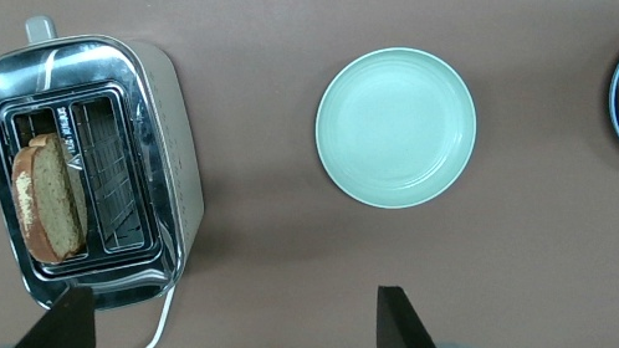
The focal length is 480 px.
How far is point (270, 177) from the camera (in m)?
0.61
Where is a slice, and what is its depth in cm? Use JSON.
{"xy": [46, 208], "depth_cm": 39.3}
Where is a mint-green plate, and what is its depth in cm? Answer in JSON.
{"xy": [397, 114], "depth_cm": 60.5}
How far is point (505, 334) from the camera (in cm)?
64.5
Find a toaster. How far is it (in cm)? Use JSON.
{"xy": [102, 91], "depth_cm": 41.6}
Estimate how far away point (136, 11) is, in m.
0.59
